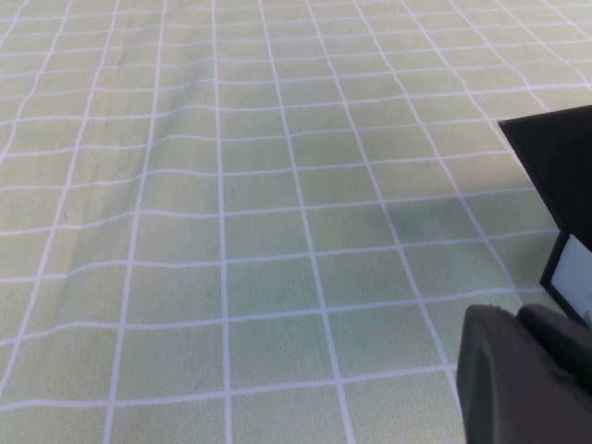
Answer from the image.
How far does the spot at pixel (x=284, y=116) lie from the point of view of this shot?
The spot at pixel (x=284, y=116) sits about 419 mm away.

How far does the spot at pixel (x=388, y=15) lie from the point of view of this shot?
The spot at pixel (x=388, y=15) sits about 557 mm away.

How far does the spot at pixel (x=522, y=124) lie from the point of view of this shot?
The spot at pixel (x=522, y=124) sits about 262 mm away.

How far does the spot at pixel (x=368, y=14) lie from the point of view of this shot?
The spot at pixel (x=368, y=14) sits about 560 mm away.

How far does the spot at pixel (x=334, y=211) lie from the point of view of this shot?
The spot at pixel (x=334, y=211) sits about 337 mm away.

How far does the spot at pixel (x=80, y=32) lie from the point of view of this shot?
The spot at pixel (x=80, y=32) sits about 539 mm away.

